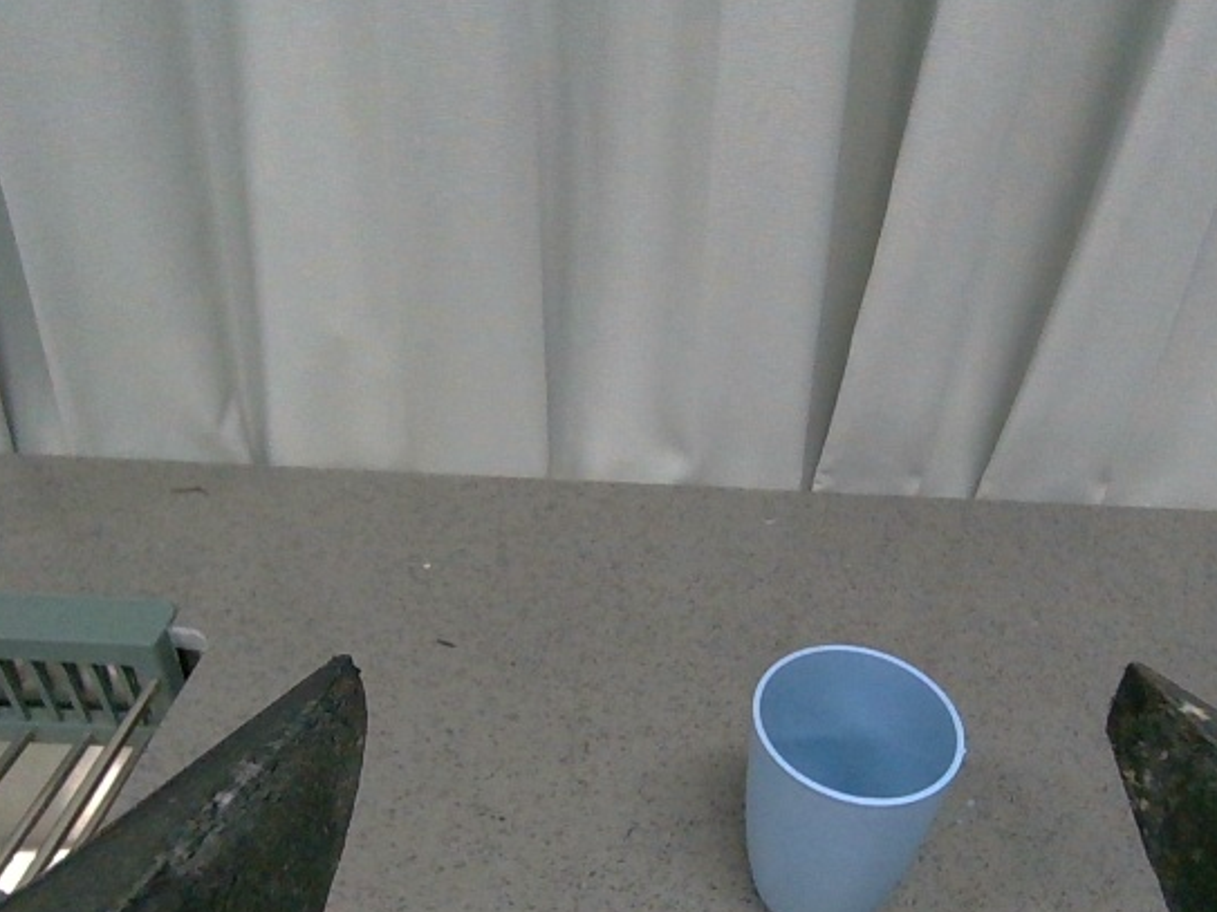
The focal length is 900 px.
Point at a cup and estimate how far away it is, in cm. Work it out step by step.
Position in the image: (857, 747)
Endpoints: (768, 907), (893, 656)
Size in the image = √((893 - 768)² + (907 - 656)²) = 280 px
Physical size ≈ 11.5 cm
Depth = focal length · physical size / size in the image = 900 · 11.5 / 280 = 37.0 cm
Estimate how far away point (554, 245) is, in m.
0.58
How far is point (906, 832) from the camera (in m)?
0.31
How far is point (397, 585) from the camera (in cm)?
55.0
